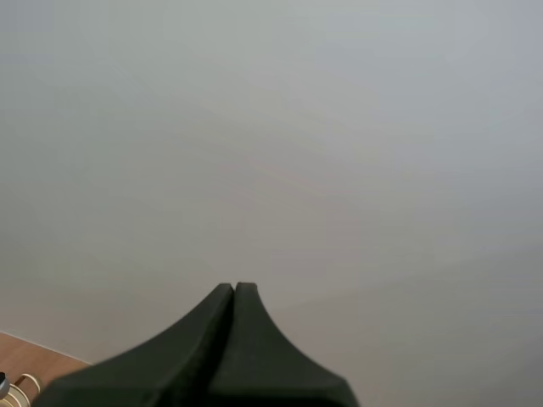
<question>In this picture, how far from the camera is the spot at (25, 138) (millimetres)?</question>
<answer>463 millimetres</answer>
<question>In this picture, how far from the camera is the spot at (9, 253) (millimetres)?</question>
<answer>576 millimetres</answer>
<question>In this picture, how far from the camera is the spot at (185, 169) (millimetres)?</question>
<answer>434 millimetres</answer>
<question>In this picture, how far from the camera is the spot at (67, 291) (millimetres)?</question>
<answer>589 millimetres</answer>
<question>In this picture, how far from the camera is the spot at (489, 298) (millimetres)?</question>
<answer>431 millimetres</answer>
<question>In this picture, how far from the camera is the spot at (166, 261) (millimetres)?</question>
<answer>509 millimetres</answer>
